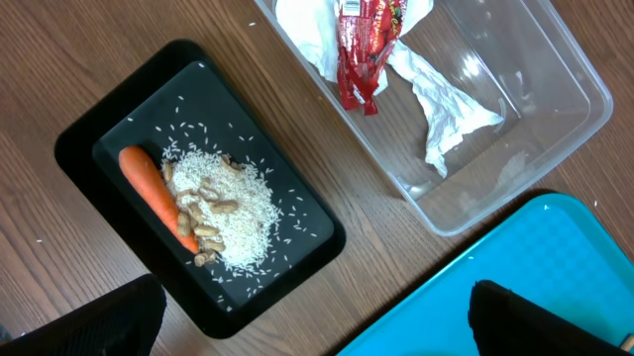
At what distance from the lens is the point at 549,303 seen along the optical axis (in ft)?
1.232

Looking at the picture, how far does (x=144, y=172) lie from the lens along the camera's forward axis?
1.116 ft

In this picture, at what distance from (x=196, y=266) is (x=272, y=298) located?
9.5 centimetres

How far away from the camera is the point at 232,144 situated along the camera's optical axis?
35.4 centimetres

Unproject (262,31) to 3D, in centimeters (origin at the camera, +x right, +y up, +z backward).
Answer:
(-6.1, 16.1, -34.6)

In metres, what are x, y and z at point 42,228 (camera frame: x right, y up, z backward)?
(-0.317, -0.057, -0.364)

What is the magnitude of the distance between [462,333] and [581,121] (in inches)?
10.32

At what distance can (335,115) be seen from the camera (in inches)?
14.02

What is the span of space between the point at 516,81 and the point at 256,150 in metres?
0.288

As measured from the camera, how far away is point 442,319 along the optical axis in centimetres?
37.6

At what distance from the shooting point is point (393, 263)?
37.2cm

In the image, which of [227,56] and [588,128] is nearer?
[588,128]

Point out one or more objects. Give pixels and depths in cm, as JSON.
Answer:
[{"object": "red wrapper", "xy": [362, 49], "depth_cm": 31.6}, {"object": "napkin", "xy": [447, 109], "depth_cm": 33.4}, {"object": "carrot", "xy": [154, 188], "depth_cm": 34.2}]

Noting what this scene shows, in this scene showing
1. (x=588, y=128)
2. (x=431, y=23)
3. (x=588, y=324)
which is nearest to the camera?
(x=588, y=128)

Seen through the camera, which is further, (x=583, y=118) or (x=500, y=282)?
(x=500, y=282)

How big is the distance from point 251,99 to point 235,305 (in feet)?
0.779

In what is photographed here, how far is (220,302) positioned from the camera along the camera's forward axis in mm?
374

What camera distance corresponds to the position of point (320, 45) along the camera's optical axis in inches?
13.02
